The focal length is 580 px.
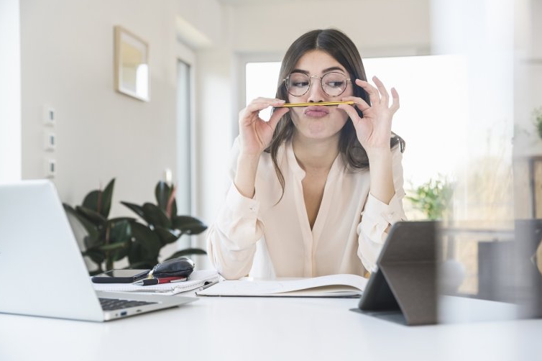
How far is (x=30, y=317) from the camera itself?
87 centimetres

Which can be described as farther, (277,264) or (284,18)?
(284,18)

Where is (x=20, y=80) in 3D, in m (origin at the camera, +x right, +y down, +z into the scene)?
(-1.00, -0.40, 2.32)

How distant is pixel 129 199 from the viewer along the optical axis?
11.3ft

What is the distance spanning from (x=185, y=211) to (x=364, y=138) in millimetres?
3740

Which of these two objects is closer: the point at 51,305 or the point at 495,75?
the point at 495,75

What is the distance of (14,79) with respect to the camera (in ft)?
7.63

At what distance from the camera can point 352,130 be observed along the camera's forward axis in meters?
1.71

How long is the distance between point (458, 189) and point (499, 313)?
0.13m

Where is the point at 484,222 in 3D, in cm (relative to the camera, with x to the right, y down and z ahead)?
(17, 3, 46)

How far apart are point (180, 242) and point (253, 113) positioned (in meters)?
3.46

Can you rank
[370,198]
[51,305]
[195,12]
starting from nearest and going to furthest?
[51,305] < [370,198] < [195,12]

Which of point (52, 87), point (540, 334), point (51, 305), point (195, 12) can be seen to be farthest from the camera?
point (195, 12)

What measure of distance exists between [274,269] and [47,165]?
4.29ft

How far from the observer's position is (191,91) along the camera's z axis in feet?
17.2

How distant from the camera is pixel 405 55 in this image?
4.92 meters

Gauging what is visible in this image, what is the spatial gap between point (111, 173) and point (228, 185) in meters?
1.74

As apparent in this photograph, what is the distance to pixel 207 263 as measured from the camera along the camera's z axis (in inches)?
200

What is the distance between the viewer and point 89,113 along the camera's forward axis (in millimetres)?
2938

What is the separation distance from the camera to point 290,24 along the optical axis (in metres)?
5.23

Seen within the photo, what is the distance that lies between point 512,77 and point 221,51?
16.5ft

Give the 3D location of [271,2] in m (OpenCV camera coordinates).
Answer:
(0.00, -1.59, 5.20)

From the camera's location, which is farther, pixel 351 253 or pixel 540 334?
pixel 351 253
